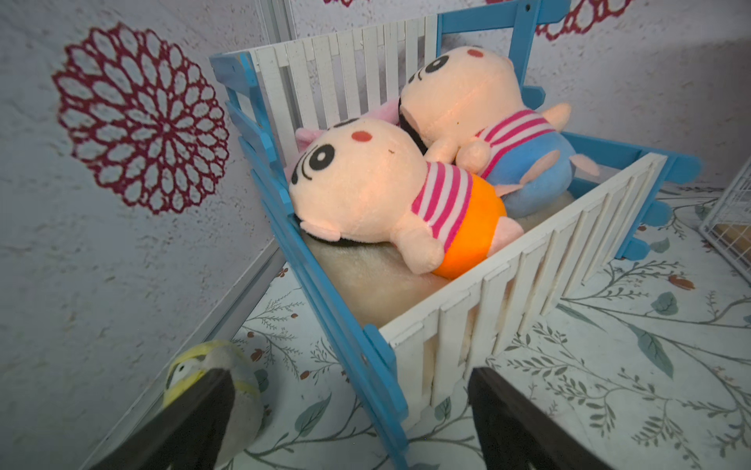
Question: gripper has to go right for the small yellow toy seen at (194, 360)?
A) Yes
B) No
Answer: B

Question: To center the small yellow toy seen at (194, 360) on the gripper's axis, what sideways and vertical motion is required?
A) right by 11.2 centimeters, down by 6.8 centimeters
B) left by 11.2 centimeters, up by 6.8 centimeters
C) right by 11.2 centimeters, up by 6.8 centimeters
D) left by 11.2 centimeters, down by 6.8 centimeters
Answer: D

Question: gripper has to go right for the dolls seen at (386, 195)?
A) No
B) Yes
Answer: B

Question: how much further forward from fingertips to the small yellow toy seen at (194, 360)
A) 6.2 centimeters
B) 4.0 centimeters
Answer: A

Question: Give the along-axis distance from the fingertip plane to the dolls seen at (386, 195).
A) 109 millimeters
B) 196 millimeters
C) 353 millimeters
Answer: A

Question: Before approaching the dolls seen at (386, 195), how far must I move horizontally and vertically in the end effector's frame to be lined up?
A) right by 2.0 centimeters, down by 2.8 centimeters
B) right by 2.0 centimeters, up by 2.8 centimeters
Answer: B

